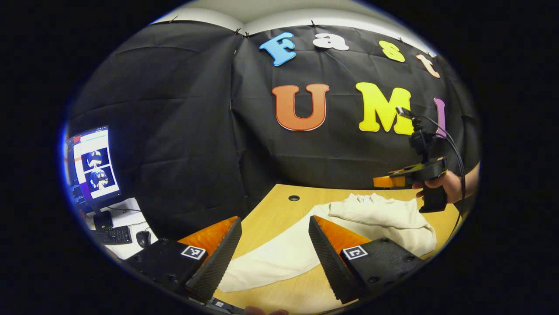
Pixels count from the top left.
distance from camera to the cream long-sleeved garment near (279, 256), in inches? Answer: It's 10 in away.
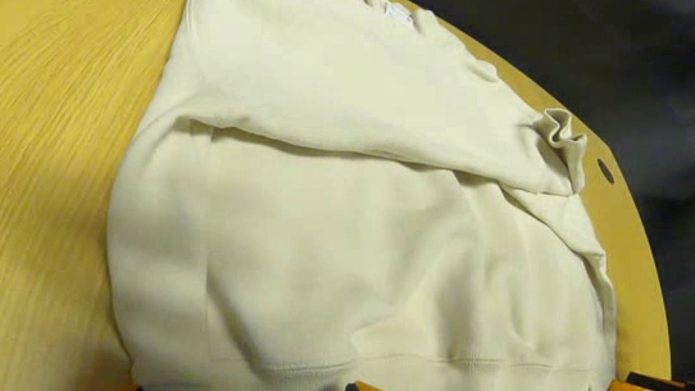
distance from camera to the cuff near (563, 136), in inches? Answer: It's 13 in away.
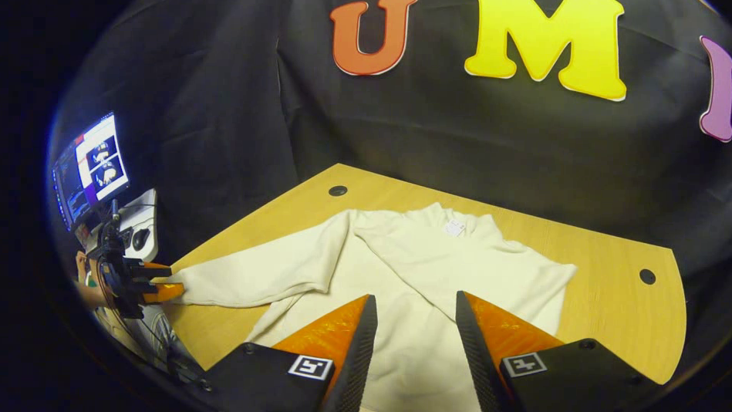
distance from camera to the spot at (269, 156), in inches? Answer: It's 37 in away.
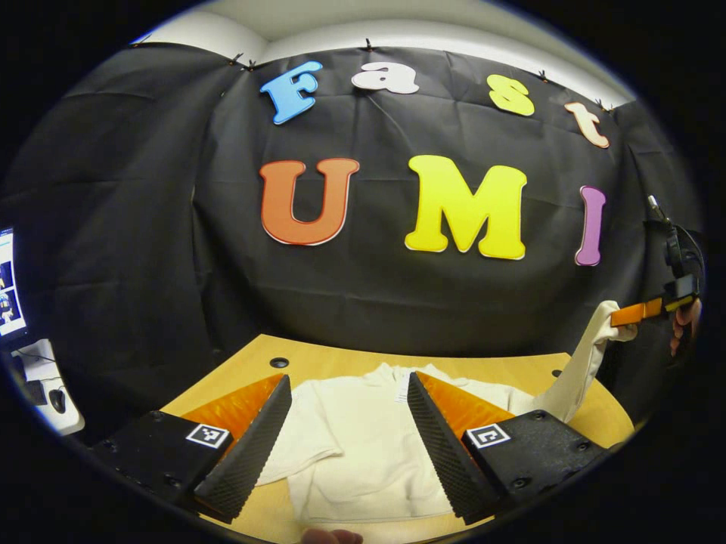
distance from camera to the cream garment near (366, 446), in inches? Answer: It's 11 in away.
